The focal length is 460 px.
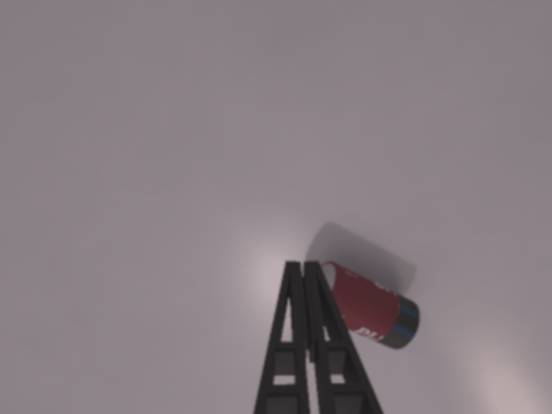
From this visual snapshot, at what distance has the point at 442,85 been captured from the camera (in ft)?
0.58

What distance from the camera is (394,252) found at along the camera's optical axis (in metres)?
0.22

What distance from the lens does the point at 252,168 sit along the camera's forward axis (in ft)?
0.64

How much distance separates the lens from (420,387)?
0.910 feet

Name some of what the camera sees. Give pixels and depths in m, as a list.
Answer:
- battery [373, 307]: 0.208 m

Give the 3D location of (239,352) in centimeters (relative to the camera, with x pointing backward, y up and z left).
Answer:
(-25.6, -8.1, 2.0)

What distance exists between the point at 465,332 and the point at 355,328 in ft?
0.26

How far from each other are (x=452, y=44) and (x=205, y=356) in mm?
197

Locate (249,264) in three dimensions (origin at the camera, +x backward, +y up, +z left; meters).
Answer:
(-0.222, -0.028, 0.013)

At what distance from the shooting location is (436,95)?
0.588 ft

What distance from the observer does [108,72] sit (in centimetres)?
17.2

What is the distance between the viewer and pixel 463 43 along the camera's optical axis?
169mm

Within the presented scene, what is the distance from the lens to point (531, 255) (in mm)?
223
